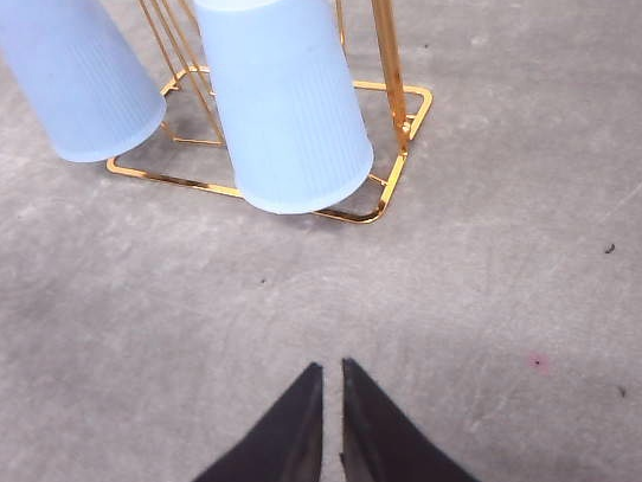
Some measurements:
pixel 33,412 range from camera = 30.3 cm
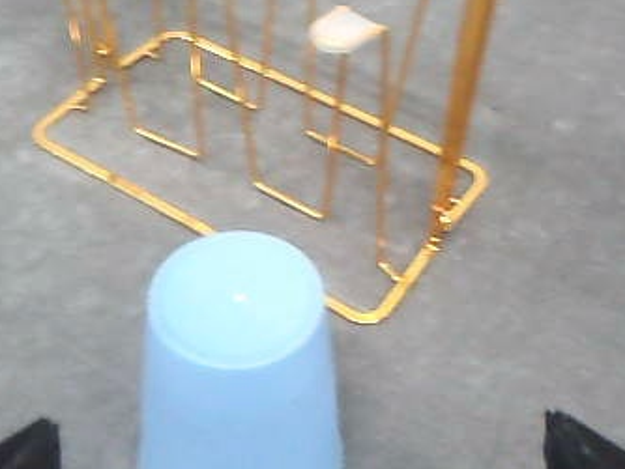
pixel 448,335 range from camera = 39.3 cm
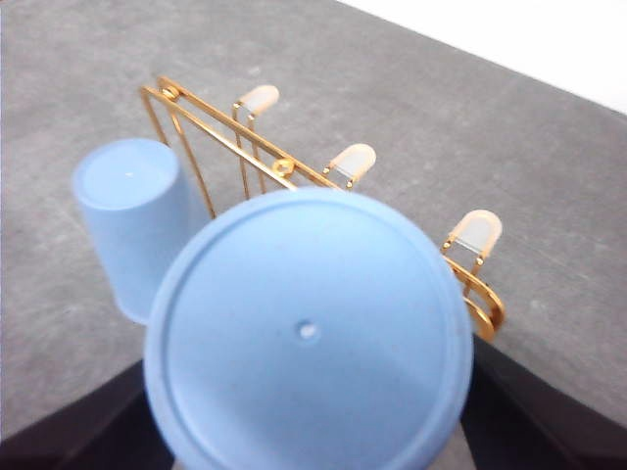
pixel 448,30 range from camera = 56.7 cm
